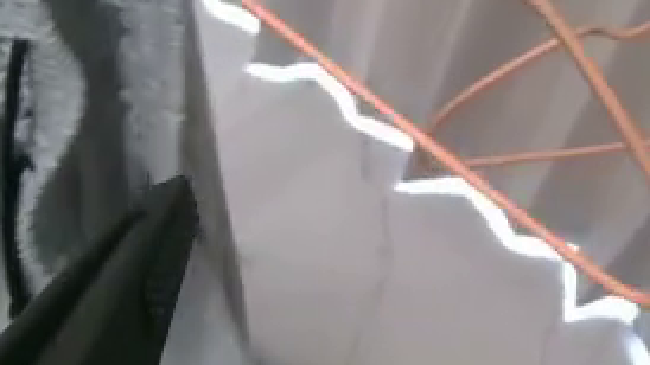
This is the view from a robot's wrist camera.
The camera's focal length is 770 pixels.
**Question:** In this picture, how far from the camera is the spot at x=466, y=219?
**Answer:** 148.4cm

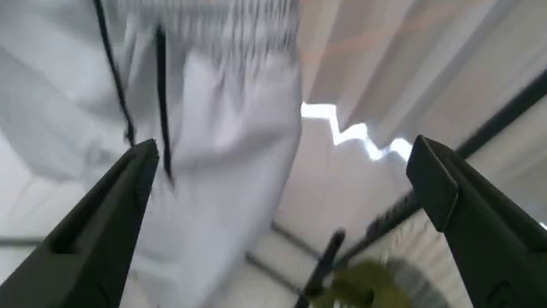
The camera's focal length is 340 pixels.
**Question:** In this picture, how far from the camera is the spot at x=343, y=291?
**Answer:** 66.1cm

